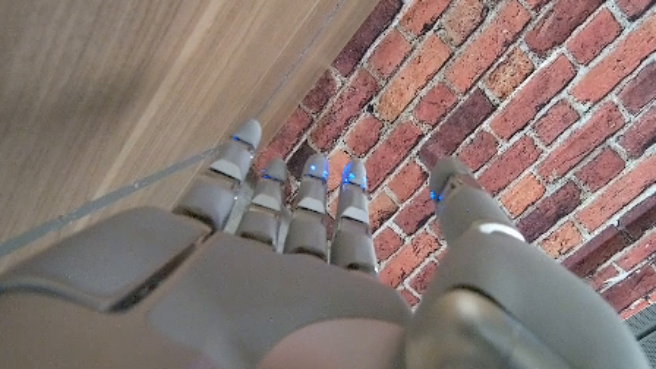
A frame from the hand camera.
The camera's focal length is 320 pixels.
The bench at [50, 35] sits 14 centimetres from the camera.
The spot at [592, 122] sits 63 centimetres from the camera.
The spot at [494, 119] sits 67 centimetres from the camera.
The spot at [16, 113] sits 15 centimetres from the camera.
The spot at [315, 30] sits 42 centimetres from the camera.
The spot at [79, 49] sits 15 centimetres from the camera.
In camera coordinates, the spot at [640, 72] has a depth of 58 centimetres.
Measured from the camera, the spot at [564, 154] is 66 centimetres away.
